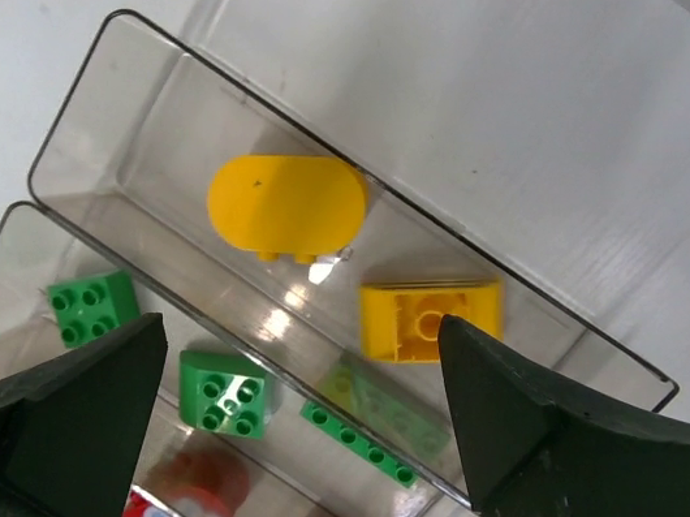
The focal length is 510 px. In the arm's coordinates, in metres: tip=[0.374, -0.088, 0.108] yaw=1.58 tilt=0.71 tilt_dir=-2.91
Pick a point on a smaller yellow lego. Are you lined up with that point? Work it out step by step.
Smaller yellow lego: at (402, 315)
Spot straight below the gripper: (345, 269)
Gap right in the picture ~ 0.027 m
Gap up in the picture ~ -0.014 m
Picture right, in the arm's axes = (cos(yaw), sin(yaw)) = (cos(1.58), sin(1.58)) = (-0.009, 1.000)
Picture up, in the arm's axes = (-sin(yaw), cos(yaw)) = (-1.000, -0.009)
Move = gap right * picture right + gap up * picture up = 0.027 * (-0.009, 1.000) + (-0.014) * (-1.000, -0.009) = (0.014, 0.027) m
Goal = tip + move = (0.374, -0.088) + (0.014, 0.027) = (0.388, -0.061) m
Distance to move = sqrt(0.014**2 + 0.027**2) = 0.030 m
Lined up (within 0.02 m)? 0.030 >= 0.02, so no
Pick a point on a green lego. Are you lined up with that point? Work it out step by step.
Green lego: at (95, 305)
Spot straight below the gripper: (345, 269)
Gap right in the picture ~ -0.111 m
Gap up in the picture ~ -0.015 m
Picture right, in the arm's axes = (cos(yaw), sin(yaw)) = (cos(1.58), sin(1.58)) = (-0.009, 1.000)
Picture up, in the arm's axes = (-sin(yaw), cos(yaw)) = (-1.000, -0.009)
Move = gap right * picture right + gap up * picture up = -0.111 * (-0.009, 1.000) + (-0.015) * (-1.000, -0.009) = (0.016, -0.111) m
Goal = tip + move = (0.374, -0.088) + (0.016, -0.111) = (0.390, -0.199) m
Distance to move = sqrt(0.016**2 + (-0.111)**2) = 0.112 m
Lined up (within 0.02 m)? 0.112 >= 0.02, so no
